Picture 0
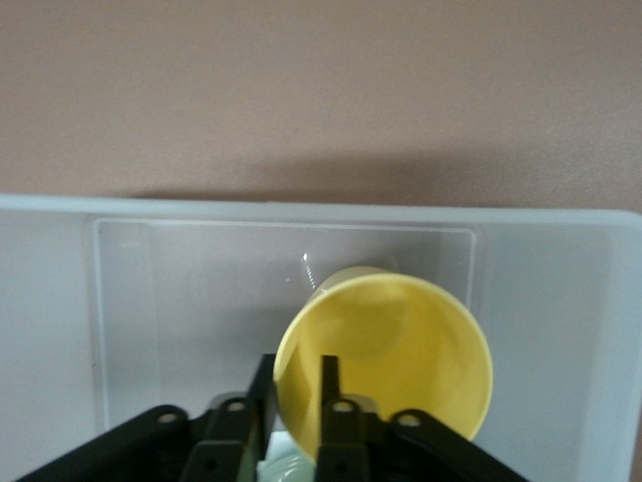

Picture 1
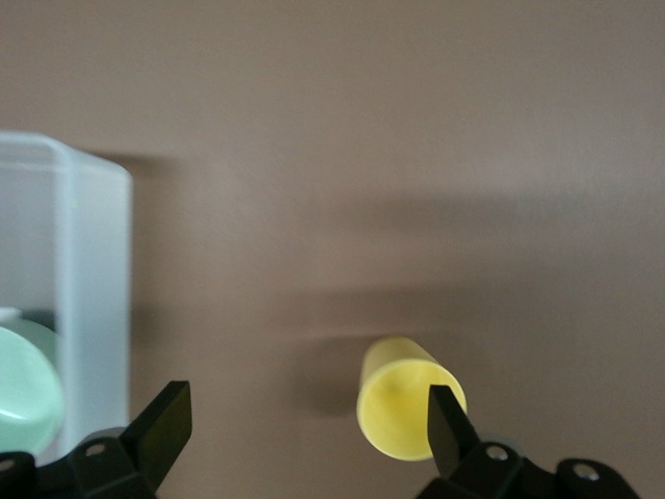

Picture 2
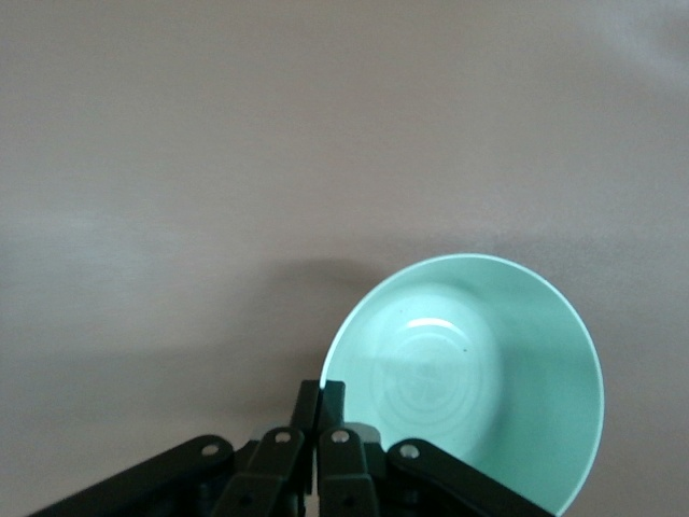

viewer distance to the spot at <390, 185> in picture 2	0.255 m.
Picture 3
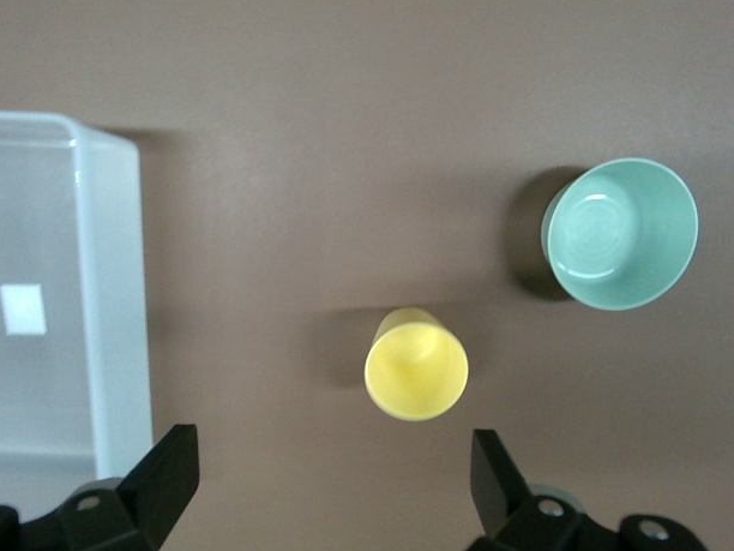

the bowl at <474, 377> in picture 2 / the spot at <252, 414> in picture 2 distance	0.131 m.
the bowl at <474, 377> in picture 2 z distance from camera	0.208 m.
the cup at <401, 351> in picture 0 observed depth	0.203 m.
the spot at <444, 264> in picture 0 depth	0.218 m.
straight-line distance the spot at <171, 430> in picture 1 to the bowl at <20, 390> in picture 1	0.322 m.
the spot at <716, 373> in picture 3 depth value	0.438 m.
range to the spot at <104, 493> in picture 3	0.108 m.
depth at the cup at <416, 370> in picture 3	0.422 m.
